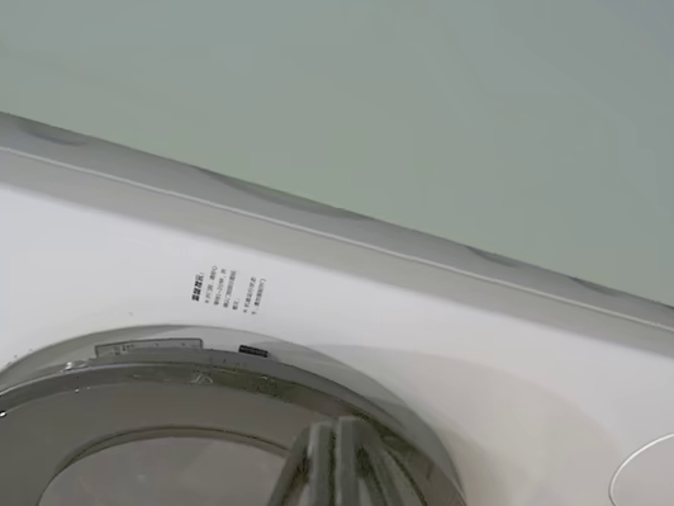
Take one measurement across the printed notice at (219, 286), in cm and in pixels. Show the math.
Actual size ≈ 4.9 cm
Opposite edges: (193, 281), (265, 296)
Apparent size = √((265 - 193)² + (296 - 281)²) = 74 px
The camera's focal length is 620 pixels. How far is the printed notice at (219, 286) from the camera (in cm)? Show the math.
Depth = focal length × actual size / apparent size = 620 × 4.9 / 74 = 41.1 cm
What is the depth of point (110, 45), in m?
0.333
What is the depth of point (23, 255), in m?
0.396
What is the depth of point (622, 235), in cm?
41.6
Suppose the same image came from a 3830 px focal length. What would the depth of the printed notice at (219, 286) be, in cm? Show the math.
Depth = focal length × actual size / apparent size = 3830 × 4.9 / 74 = 253.6 cm
